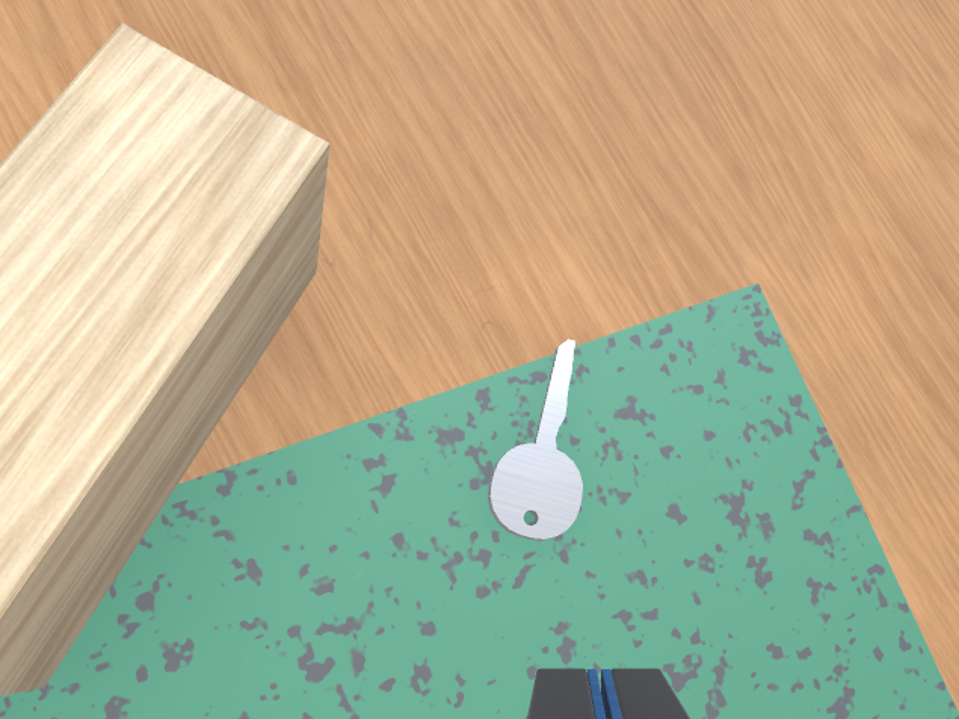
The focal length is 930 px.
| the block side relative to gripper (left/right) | Left. |
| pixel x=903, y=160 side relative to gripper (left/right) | Right. |
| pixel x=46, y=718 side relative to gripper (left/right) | Left. |
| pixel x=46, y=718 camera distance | 21 cm. |
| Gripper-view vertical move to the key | Up. |
